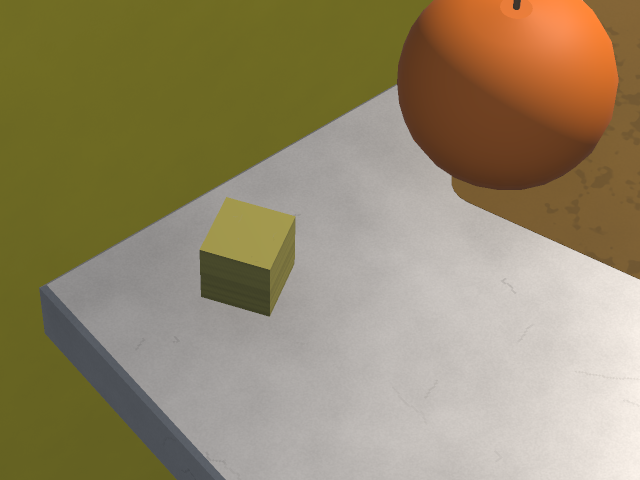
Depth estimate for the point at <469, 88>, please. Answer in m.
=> roughly 0.727m
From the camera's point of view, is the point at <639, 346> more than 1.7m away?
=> no
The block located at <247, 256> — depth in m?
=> roughly 0.721m
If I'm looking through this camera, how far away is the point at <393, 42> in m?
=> roughly 1.107m
